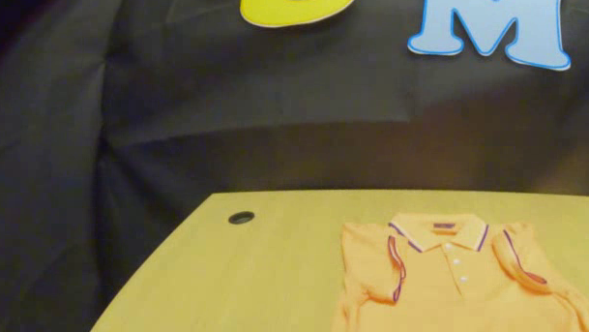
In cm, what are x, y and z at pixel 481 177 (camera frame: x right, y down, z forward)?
(44.9, 1.6, 65.8)

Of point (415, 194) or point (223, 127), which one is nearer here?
point (415, 194)

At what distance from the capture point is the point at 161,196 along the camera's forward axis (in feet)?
3.023

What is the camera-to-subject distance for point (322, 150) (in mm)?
746

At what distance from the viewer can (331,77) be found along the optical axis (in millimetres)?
705

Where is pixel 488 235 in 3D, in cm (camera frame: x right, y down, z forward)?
(33.4, 12.9, 44.5)

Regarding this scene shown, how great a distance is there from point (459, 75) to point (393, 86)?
0.508 feet

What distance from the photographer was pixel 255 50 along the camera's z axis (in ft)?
2.442

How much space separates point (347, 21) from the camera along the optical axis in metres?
0.668

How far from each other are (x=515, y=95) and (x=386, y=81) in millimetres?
305

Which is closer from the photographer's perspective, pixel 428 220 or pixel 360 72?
pixel 428 220

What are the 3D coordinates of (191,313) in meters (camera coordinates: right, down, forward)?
(-0.163, 0.213, 0.379)

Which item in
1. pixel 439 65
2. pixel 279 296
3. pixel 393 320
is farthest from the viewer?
pixel 439 65

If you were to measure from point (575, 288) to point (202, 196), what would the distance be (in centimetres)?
90.5

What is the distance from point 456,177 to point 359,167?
0.242 m

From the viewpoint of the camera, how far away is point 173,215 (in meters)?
0.930

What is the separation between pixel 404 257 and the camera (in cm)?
42.9

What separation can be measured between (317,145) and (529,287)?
22.42 inches

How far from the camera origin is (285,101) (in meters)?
0.745

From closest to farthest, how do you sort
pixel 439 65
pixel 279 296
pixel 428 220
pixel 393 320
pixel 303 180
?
pixel 393 320
pixel 279 296
pixel 428 220
pixel 439 65
pixel 303 180

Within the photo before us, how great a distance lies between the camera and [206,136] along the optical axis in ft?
2.701

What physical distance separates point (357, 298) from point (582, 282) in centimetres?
35.5

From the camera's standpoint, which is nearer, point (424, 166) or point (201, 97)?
point (424, 166)
